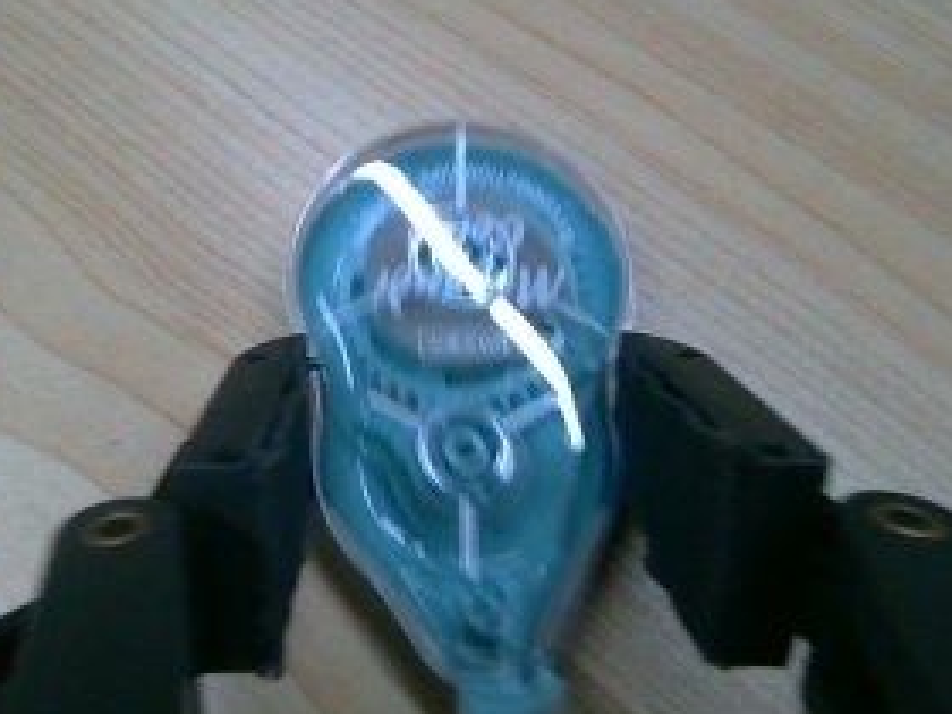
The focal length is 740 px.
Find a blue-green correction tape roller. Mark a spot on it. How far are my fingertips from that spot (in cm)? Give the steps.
Where the fingertips would meet: pixel (458, 382), depth: about 11.2 cm
Blue-green correction tape roller: pixel (457, 256), depth: about 9.3 cm
Forward = object depth - fingertip depth = 9.3 - 11.2 = -1.9 cm
Right of the fingertips: about -0.2 cm
Down from the fingertips: about -1.7 cm
Total distance = sqrt(forward^2 + right^2 + down^2) = sqrt((-1.9)^2 + (-0.2)^2 + (-1.7)^2) = 2.6 cm
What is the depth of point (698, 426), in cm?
7.4
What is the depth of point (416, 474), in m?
0.085
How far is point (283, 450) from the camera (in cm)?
7.5
